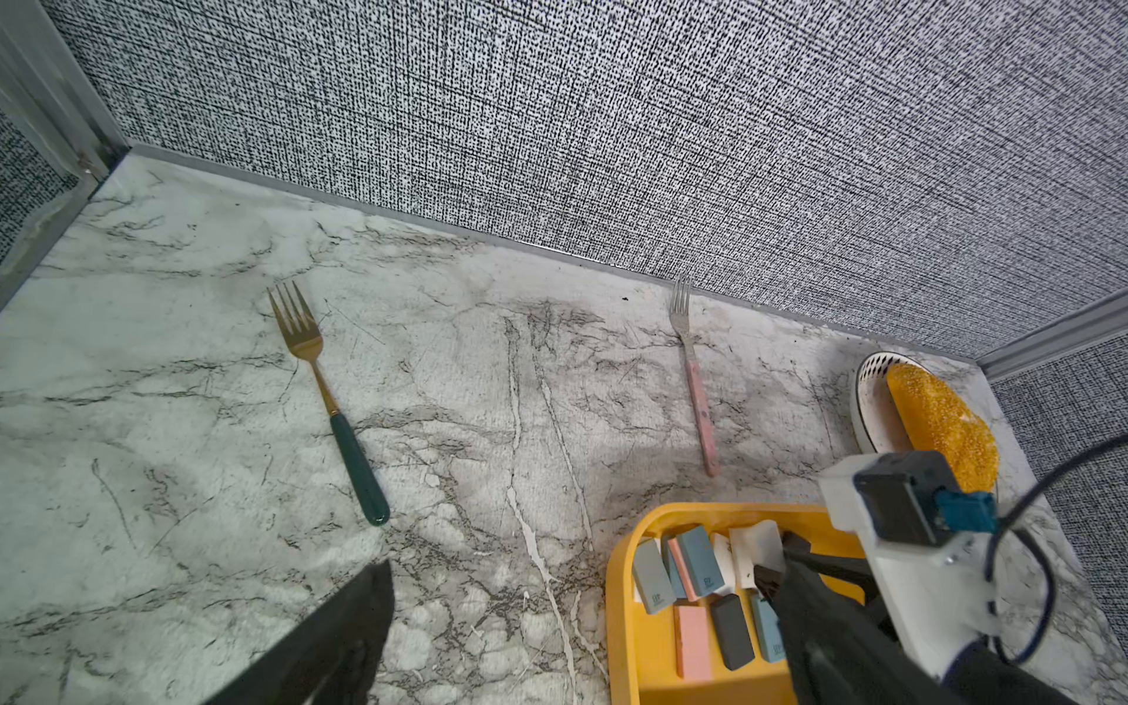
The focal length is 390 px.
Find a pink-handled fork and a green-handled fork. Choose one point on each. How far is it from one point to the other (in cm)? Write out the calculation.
Pink-handled fork: pixel (679, 304), depth ≈ 45.9 cm
Green-handled fork: pixel (295, 319), depth ≈ 31.1 cm
Offset across the image ≈ 34.3 cm
Depth offset = 45.9 - 31.1 = 14.8 cm
Total distance = √(offset across the image² + depth offset²) = √(34.3² + 14.8²) = 37.4 cm
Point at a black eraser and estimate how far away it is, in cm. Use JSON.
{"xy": [730, 625], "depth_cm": 30.7}
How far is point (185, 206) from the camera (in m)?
0.32
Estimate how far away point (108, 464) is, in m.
0.24
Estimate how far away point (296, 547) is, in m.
0.25
